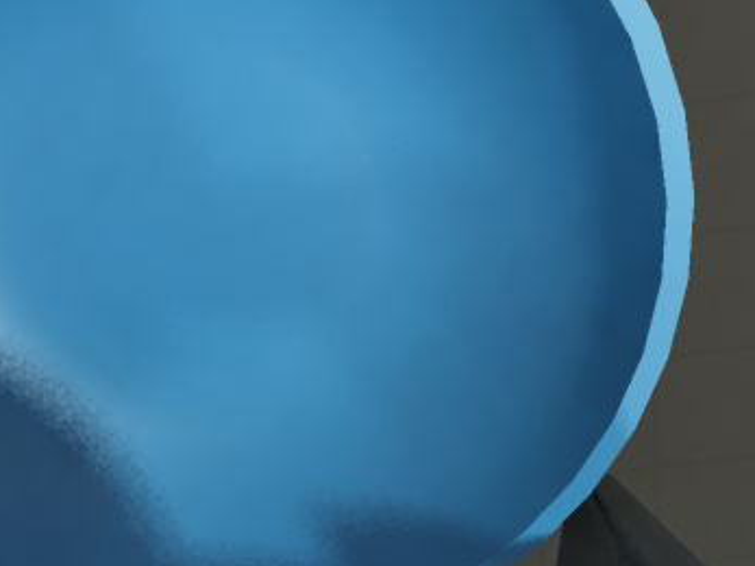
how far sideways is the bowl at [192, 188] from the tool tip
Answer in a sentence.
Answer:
That's 3 mm to the left.
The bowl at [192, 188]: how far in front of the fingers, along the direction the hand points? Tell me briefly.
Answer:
Roughly 8 mm.
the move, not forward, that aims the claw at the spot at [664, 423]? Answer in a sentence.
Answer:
Adjust 69 mm to the right and 8 mm up.
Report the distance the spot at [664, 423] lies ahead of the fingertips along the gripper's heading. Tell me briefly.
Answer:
The spot at [664, 423]: 12 mm.
